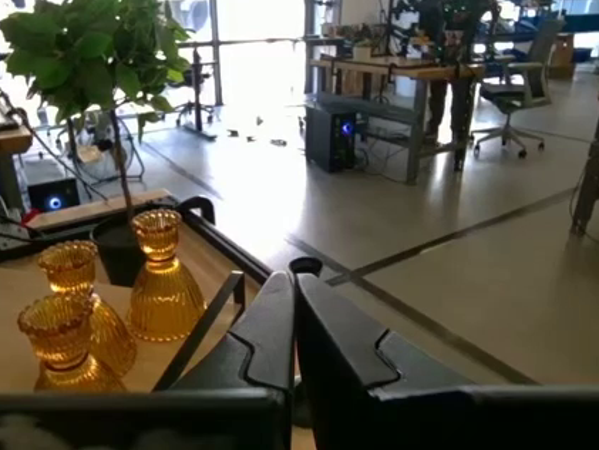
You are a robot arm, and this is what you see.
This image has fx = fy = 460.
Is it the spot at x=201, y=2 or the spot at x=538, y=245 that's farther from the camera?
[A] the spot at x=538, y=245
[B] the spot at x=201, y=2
[B] the spot at x=201, y=2
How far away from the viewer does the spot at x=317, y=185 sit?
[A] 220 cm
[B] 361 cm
[B] 361 cm
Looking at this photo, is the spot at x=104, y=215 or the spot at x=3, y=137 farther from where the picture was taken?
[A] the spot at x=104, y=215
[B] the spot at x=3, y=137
[B] the spot at x=3, y=137
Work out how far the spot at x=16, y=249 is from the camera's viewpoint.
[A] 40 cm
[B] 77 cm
[B] 77 cm
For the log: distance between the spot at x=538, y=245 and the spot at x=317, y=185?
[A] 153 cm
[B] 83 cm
[A] 153 cm
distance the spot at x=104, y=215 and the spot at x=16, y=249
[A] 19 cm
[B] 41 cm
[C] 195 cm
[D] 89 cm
[A] 19 cm
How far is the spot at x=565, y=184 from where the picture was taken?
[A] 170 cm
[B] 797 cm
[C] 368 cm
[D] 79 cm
[C] 368 cm
